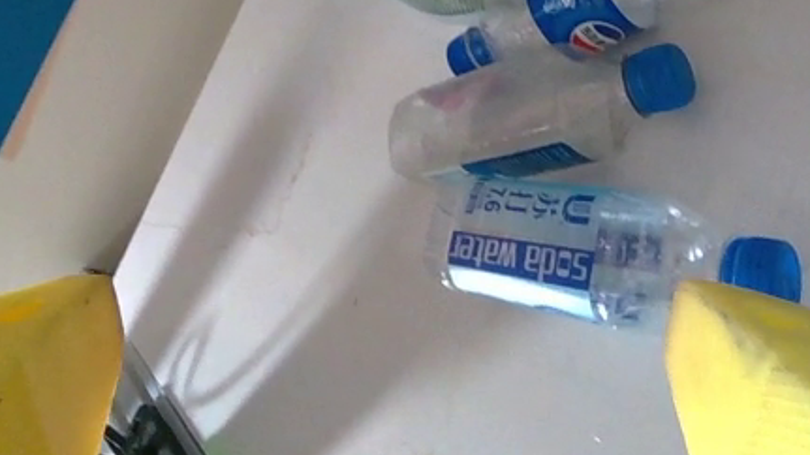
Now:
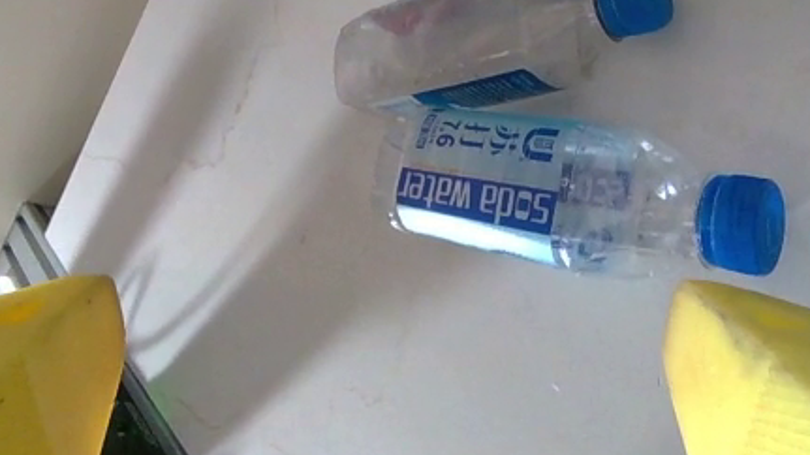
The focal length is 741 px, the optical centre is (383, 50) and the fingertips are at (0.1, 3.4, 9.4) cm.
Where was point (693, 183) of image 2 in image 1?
[717, 244]
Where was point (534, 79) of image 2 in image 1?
[571, 151]
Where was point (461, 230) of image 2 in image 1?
[508, 288]
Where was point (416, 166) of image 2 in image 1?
[465, 229]
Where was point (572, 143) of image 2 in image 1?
[607, 209]
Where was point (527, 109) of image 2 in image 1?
[565, 178]
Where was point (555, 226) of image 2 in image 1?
[593, 283]
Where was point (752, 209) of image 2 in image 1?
[769, 267]
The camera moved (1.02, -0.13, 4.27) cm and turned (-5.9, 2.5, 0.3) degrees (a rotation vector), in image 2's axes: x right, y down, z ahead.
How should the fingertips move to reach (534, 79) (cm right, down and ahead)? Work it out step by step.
Match in image 1: (571, 151)
Lens distortion: small
Without the rotation = (571, 151) rotated by (5.9, -2.5, -0.3) degrees = (536, 73)
Parallax in y = 73 - 79 = -6 px, too small to triangulate
Depth ~ 31.5 cm
Right of the camera = (x - centre x) * depth / focal length = (534 - 383) * 31.5 / 741 = 6.4 cm
Down from the camera = (y - centre y) * depth / focal length = (79 - 50) * 31.5 / 741 = 1.2 cm
Offset = (right, down, depth) - fingertips = (6.4, 1.2, 31.5) - (0.1, 3.4, 9.4) = (6.3, -2.2, 22.1) cm
Would closing now pinch that exact spot? no
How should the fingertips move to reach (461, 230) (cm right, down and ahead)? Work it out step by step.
Match in image 1: (508, 288)
Lens distortion: small
Without the rotation = (508, 288) rotated by (5.9, -2.5, -0.3) degrees = (473, 204)
Parallax in y = 204 - 230 = -26 px
Pixels from centre = 204 - 50 = 154 px
Depth = (focal length * move down - pixels from centre * move ahead) / parallax = (741 * (-0.13) - 154 * 4.27) / (-26) = (-96.33 - 657.58) / (-26) = -753.91 / (-26) = 29.0 cm
Right of the camera = (x - centre x) * depth / focal length = (461 - 383) * 29.0 / 741 = 3.1 cm
Down from the camera = (y - centre y) * depth / focal length = (230 - 50) * 29.0 / 741 = 7.0 cm
Offset = (right, down, depth) - fingertips = (3.1, 7.0, 29.0) - (0.1, 3.4, 9.4) = (3.0, 3.6, 19.6) cm
Would closing now pinch that exact spot? no
